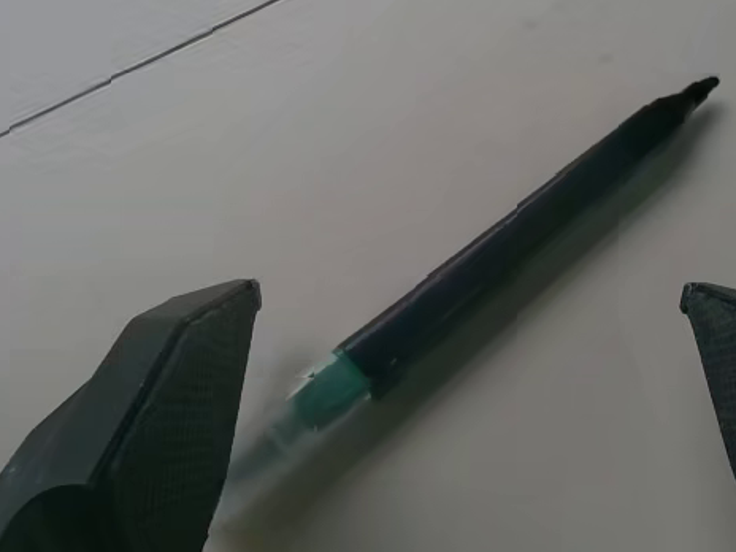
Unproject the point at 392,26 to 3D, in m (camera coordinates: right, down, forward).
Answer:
(0.006, -0.059, 0.146)

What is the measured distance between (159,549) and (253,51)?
0.11m

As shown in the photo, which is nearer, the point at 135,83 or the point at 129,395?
the point at 129,395

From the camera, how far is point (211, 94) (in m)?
0.14

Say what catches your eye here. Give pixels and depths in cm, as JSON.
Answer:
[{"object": "marker", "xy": [519, 243], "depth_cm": 11.2}]

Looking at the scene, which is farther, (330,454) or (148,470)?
(330,454)

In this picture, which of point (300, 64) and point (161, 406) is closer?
point (161, 406)

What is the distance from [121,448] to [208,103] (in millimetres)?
92

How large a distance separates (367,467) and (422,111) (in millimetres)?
75

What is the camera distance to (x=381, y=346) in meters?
0.10

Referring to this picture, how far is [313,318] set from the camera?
0.11 meters

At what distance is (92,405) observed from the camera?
0.212 ft

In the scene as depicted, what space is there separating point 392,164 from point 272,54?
0.04 meters

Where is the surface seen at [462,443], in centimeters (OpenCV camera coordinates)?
(1.6, 2.8, 10.5)

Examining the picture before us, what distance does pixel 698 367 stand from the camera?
10.7 cm

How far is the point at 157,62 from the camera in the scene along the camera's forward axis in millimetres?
142

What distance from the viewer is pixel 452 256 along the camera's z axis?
0.367ft

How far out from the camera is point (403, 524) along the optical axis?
0.324 ft
